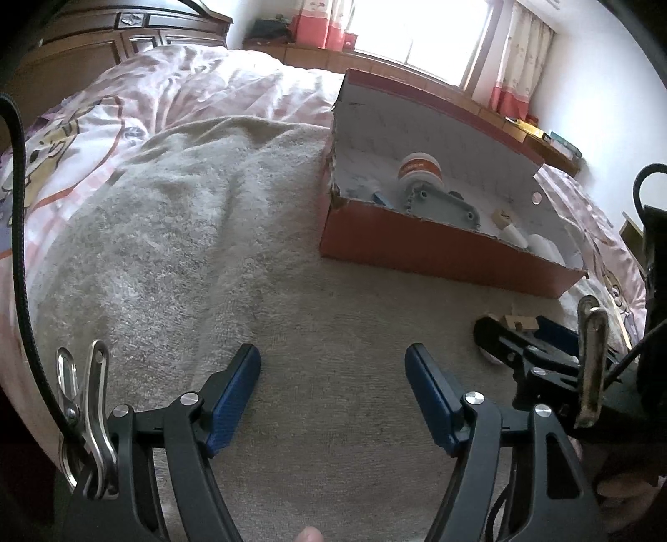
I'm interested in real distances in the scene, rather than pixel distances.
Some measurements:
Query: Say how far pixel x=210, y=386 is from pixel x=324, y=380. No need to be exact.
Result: About 0.06 m
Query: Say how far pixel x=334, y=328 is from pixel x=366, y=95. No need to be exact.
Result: About 0.22 m
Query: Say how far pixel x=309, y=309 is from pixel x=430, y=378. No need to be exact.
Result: About 0.08 m
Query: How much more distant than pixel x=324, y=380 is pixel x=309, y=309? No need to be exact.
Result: About 0.02 m
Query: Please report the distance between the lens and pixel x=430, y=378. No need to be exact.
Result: About 0.09 m
